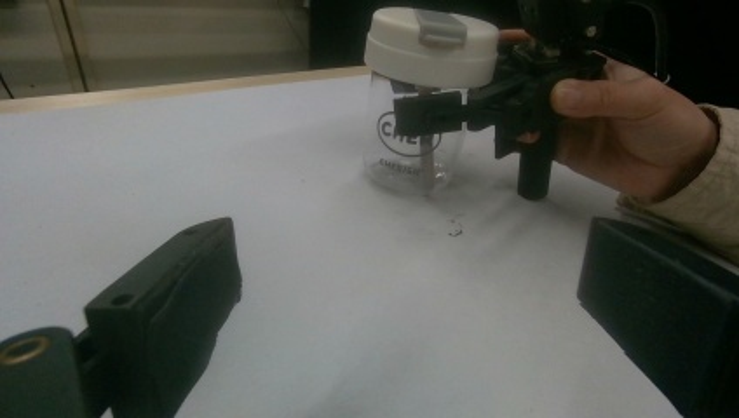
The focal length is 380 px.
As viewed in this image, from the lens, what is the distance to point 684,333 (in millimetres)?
67

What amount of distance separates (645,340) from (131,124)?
36.4 centimetres

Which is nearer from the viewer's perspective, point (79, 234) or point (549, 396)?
point (549, 396)

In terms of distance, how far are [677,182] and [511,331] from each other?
160 mm

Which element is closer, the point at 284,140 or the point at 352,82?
the point at 284,140

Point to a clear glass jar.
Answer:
(410,148)

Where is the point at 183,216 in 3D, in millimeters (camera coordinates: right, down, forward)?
(-111, 4, 226)

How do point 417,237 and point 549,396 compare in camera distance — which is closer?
point 549,396

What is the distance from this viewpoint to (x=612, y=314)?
8.3 cm

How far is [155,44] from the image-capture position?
1.33 meters

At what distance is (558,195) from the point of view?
31.8 cm

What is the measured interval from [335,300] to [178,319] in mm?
129

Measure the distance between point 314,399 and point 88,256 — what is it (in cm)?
13.8

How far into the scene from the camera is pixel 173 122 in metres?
0.33

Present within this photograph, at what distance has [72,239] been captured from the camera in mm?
198

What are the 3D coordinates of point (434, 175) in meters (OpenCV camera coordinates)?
(0.046, -0.024, 0.265)

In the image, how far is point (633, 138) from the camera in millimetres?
229

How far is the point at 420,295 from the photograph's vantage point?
0.657 ft
